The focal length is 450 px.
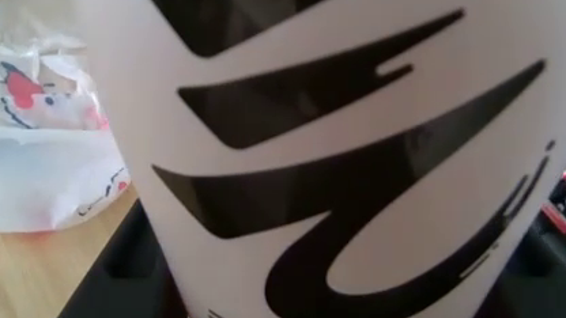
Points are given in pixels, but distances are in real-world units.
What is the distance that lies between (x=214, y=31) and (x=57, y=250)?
232mm

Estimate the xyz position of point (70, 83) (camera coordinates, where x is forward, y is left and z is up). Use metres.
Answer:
(0.314, 0.151, 0.054)

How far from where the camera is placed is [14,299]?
199mm

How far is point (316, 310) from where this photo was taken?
0.220 ft

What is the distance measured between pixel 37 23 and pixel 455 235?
377 millimetres

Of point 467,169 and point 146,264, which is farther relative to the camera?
point 146,264

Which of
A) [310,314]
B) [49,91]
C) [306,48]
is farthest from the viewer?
[49,91]

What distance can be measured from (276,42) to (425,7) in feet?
0.048

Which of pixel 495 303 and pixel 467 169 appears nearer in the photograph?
pixel 467 169

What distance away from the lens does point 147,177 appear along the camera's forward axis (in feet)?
0.206

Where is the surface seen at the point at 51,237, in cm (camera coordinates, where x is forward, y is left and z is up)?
(24.1, 12.6, -4.3)

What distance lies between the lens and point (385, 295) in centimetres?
6.5

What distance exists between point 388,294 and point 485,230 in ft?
0.054

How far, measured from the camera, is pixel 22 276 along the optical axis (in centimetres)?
21.0

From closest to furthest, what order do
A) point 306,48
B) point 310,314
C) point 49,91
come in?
point 306,48 → point 310,314 → point 49,91

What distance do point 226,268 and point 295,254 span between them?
0.012 meters

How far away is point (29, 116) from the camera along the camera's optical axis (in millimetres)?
278

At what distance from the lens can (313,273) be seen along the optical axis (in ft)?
0.205

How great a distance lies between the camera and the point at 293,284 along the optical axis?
0.064 m

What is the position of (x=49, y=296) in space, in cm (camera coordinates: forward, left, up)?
(21.4, 11.3, -6.7)

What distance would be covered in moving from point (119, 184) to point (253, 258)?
237mm

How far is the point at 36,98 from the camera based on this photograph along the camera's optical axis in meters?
0.294

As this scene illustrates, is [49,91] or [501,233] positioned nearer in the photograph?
[501,233]
